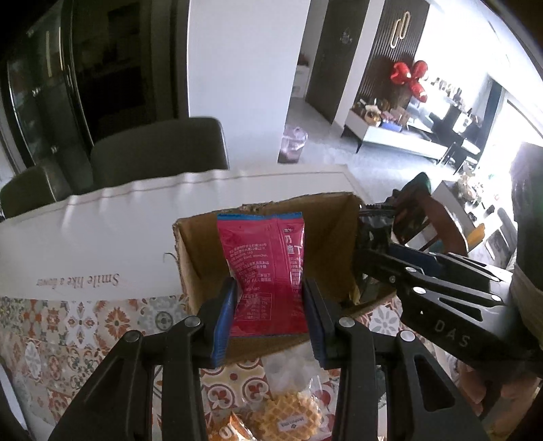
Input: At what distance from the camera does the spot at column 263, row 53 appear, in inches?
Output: approximately 31.2 inches
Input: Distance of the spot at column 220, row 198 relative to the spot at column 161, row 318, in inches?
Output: approximately 10.5 inches
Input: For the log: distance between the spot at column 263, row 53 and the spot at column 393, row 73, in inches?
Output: approximately 69.2 inches
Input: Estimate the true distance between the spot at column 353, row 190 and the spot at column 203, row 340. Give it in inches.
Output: approximately 20.7 inches
